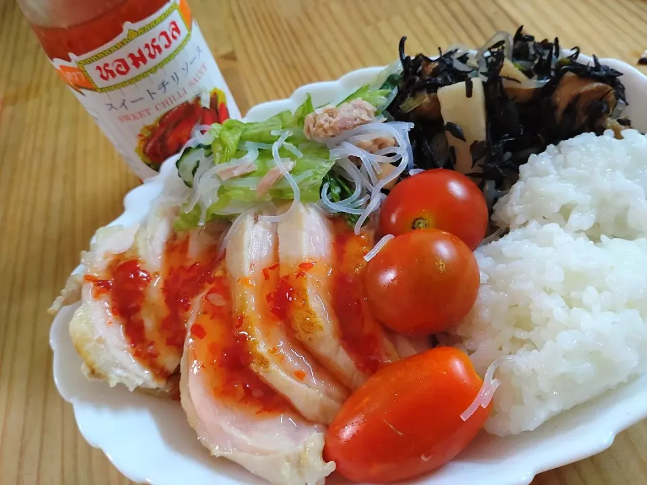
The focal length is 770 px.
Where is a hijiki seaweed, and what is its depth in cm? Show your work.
Location: (512, 102)
Endpoints: (389, 112), (623, 92)
Span in pixels = √((623 - 389)² + (112 - 92)²) = 235 px
Actual span ≈ 7.0 cm
Depth = focal length · actual span / span in pixels = 770 · 7.0 / 235 = 22.9 cm
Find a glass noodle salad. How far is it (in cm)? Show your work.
Location: (298, 159)
Endpoints: (187, 185), (407, 135)
Span in pixels = √((407 - 187)² + (185 - 135)²) = 226 px
Actual span ≈ 6.6 cm
Depth = focal length · actual span / span in pixels = 770 · 6.6 / 226 = 22.5 cm
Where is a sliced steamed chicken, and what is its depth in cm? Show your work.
Location: (273, 327)
Endpoints: (234, 228), (315, 422)
Span in pixels = √((315 - 234)² + (422 - 228)²) = 210 px
Actual span ≈ 5.4 cm
Depth = focal length · actual span / span in pixels = 770 · 5.4 / 210 = 19.8 cm
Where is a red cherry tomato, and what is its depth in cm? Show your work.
Location: (422, 281)
Endpoints: (368, 300), (476, 264)
Span in pixels = √((476 - 368)² + (300 - 264)²) = 114 px
Actual span ≈ 2.9 cm
Depth = focal length · actual span / span in pixels = 770 · 2.9 / 114 = 19.6 cm
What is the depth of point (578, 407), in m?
0.183
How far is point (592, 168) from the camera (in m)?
0.211
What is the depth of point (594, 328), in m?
0.181
